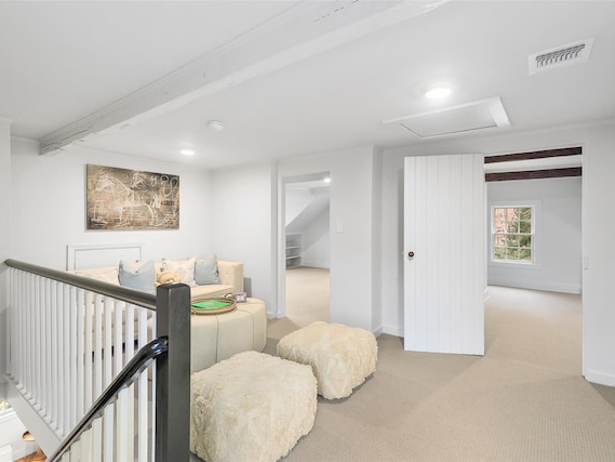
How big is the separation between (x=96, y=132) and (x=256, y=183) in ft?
7.17

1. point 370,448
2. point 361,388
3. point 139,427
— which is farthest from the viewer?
point 361,388

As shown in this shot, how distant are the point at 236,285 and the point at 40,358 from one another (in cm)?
241

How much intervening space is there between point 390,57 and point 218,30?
87cm

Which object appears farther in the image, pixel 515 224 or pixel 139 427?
pixel 515 224

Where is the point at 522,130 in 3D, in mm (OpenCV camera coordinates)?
(1984, -927, 2985)

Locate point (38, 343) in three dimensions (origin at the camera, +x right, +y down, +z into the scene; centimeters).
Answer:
(-184, 77, 222)

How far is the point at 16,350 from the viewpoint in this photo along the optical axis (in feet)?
8.48

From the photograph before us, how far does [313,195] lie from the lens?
8047 mm

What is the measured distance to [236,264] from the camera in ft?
14.8

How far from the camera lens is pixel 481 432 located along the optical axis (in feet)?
6.65

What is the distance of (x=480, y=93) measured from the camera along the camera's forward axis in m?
2.15

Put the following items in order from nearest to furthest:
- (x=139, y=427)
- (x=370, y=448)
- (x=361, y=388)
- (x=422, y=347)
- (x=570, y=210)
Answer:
(x=139, y=427) < (x=370, y=448) < (x=361, y=388) < (x=422, y=347) < (x=570, y=210)

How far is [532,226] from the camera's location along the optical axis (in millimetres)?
6559

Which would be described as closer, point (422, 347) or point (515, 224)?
point (422, 347)

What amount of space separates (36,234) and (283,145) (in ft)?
9.11

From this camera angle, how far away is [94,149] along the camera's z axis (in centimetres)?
383

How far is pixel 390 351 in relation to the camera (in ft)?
11.0

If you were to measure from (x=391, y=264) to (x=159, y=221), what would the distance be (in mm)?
3146

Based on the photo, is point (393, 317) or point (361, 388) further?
point (393, 317)

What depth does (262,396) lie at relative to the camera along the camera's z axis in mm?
1793

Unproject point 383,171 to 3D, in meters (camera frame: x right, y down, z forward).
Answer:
(0.90, -0.70, 3.84)

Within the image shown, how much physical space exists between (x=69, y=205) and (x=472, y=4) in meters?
4.14
